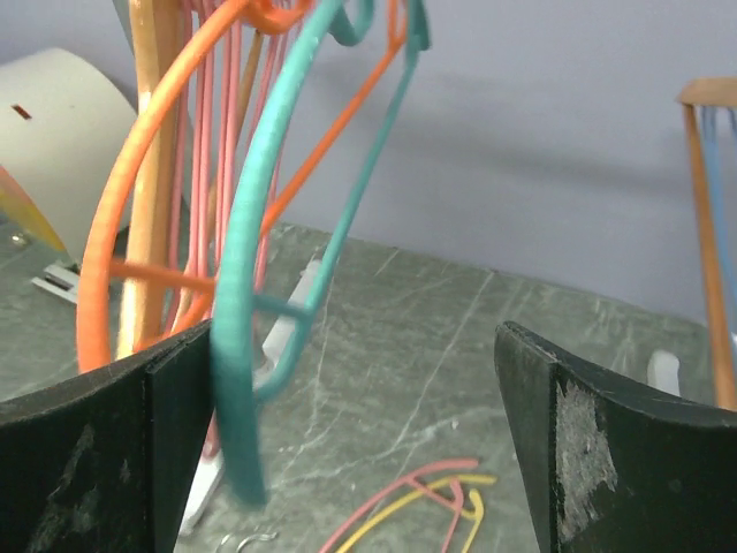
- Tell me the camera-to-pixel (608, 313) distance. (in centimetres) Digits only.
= 66.3
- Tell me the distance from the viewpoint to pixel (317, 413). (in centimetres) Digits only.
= 55.5
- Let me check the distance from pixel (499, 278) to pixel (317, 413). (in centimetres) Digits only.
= 34.0
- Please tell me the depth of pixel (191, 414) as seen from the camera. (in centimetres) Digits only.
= 12.1
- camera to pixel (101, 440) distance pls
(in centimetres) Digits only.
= 8.3
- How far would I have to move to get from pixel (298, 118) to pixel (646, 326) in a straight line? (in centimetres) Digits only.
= 57.3
